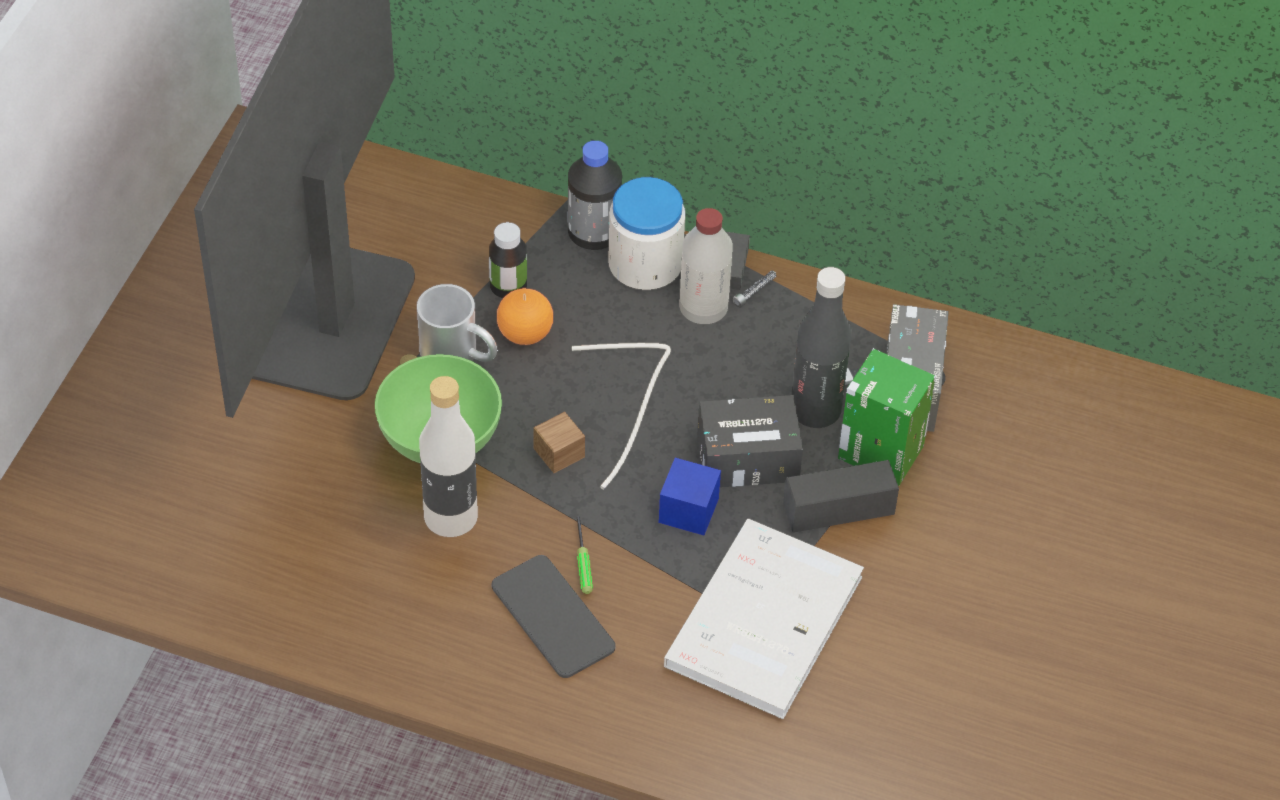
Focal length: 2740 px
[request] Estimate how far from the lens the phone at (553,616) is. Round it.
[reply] The phone at (553,616) is at a depth of 10ft.
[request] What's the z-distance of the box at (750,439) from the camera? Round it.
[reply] The range from the camera to the box at (750,439) is 10ft.
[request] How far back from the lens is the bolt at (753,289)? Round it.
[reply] From the viewpoint of this photo, the bolt at (753,289) is 11ft away.
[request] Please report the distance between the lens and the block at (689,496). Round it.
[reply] The scene depth at the block at (689,496) is 10ft.
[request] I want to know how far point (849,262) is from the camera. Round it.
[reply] The distance from the camera to point (849,262) is 12ft.
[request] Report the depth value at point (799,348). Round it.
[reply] Point (799,348) lies at roughly 10ft from the camera.
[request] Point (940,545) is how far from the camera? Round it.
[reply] Point (940,545) has a depth from the camera of 10ft.
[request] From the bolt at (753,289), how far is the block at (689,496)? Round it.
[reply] In the real scene, the bolt at (753,289) and the block at (689,496) are separated by 1ft, point to point.
